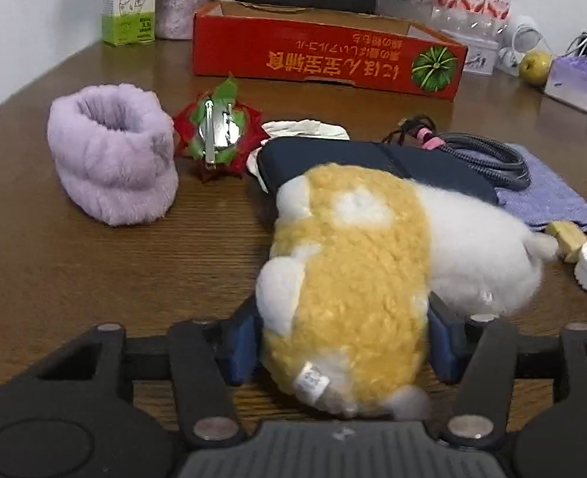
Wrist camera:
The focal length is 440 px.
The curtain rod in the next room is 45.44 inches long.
Q: Depth estimate for the wooden table seen at (25, 272), please.
A: ~0.183 meters.
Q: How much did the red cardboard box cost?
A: I can't tell the box's price from the photo.
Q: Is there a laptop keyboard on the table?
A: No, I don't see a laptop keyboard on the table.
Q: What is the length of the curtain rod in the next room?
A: The curtain rod is 45.44 inches long.
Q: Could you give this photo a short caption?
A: Gripper holding a plush toy
